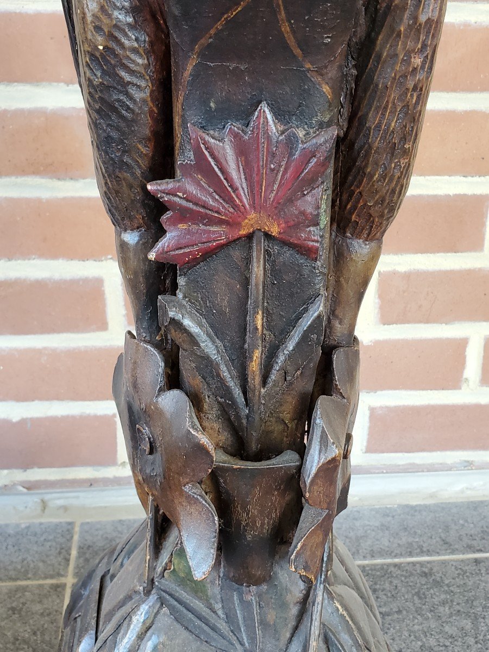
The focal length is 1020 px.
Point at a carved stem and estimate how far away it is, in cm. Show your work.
Location: (254, 340)
Endpoints: (250, 453), (258, 231)
Span in pixels = √((258 - 250)² + (453 - 231)²) = 222 px
True span ≈ 16.9 cm
Depth = focal length × true span / span in pixels = 1020 × 16.9 / 222 = 77.6 cm
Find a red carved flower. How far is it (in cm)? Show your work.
Location: (244, 189)
Endpoints: (149, 254), (332, 153)
Span in pixels = √((332 - 149)² + (254 - 153)²) = 209 px
True span ≈ 15.1 cm
Depth = focal length × true span / span in pixels = 1020 × 15.1 / 209 = 73.7 cm
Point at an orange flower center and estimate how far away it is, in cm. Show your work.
Location: (259, 224)
Endpoints: (241, 224), (277, 225)
Span in pixels = √((277 - 241)² + (225 - 224)²) = 36 px
True span ≈ 2.7 cm
Depth = focal length × true span / span in pixels = 1020 × 2.7 / 36 = 76.5 cm
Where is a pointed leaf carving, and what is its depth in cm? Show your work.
Location: (208, 353)
Endpoints: (167, 296), (244, 433)
Span in pixels = √((244 - 167)² + (433 - 296)²) = 157 px
True span ≈ 12.0 cm
Depth = focal length × true span / span in pixels = 1020 × 12.0 / 157 = 78.0 cm
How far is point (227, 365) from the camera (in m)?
0.79
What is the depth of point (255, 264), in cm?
75.9
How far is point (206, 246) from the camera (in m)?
0.76
